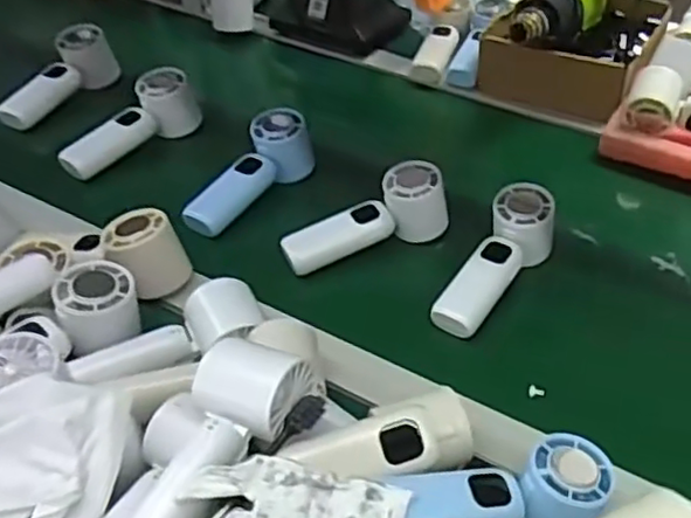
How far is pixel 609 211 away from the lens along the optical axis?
31.67 inches

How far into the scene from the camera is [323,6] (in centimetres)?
93.6

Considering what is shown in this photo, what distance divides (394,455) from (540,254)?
0.887 feet

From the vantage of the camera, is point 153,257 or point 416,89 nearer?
point 153,257

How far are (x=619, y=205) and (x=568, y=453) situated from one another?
448 mm

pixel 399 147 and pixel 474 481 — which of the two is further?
pixel 399 147

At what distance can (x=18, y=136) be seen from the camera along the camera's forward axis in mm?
859

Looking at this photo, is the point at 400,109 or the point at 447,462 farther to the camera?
the point at 400,109

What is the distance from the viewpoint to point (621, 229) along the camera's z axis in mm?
799

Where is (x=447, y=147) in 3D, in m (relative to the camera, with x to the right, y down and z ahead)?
(0.130, -0.137, 0.905)

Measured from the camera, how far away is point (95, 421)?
45.9 centimetres

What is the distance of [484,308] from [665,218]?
0.313 metres

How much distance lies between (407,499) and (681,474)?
1.193 feet

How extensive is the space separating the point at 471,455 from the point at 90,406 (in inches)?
9.09

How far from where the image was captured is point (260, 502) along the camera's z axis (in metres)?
0.401

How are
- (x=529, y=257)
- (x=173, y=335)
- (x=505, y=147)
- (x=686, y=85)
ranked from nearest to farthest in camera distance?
(x=173, y=335)
(x=529, y=257)
(x=686, y=85)
(x=505, y=147)

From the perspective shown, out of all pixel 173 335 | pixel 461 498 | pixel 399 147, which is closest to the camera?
pixel 461 498

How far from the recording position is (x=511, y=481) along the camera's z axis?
420 millimetres

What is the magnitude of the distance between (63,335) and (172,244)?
0.370ft

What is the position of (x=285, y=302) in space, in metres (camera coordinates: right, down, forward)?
(-0.048, 0.039, 0.658)

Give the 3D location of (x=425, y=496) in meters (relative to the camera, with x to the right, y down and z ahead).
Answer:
(0.046, 0.132, 0.402)

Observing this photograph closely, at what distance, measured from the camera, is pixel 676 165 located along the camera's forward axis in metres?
0.696

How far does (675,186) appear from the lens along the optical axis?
716 mm
